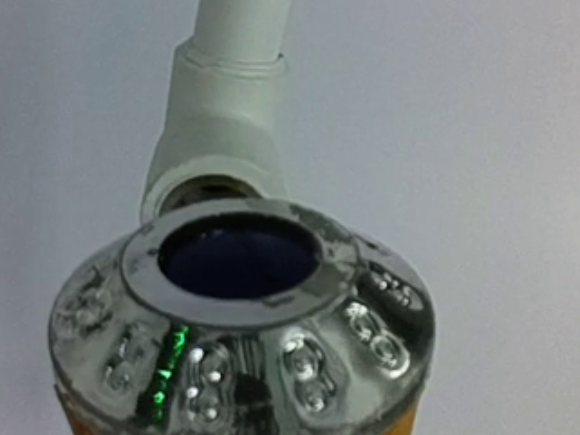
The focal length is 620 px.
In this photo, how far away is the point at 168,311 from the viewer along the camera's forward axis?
0.201ft

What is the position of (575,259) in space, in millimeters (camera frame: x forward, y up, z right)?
(607, -49, 298)

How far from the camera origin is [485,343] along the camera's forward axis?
1.946 ft

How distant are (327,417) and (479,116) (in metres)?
0.546

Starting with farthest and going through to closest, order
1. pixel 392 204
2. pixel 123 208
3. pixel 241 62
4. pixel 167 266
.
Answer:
1. pixel 392 204
2. pixel 123 208
3. pixel 241 62
4. pixel 167 266

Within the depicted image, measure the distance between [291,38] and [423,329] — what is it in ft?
1.562

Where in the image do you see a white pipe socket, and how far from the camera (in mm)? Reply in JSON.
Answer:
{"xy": [212, 148], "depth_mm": 158}

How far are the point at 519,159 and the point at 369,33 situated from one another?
7.61 inches

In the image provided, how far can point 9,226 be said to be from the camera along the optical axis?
48.3 cm

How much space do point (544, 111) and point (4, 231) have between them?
513mm

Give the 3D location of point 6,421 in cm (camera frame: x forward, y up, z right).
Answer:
(50.3, -19.0, -25.0)

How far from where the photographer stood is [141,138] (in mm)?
497

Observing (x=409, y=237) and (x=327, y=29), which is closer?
(x=327, y=29)

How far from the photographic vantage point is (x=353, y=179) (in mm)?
542

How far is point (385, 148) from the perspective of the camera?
0.544 m

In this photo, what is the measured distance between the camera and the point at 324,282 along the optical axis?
2.54 inches

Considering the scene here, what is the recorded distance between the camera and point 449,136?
0.557 metres
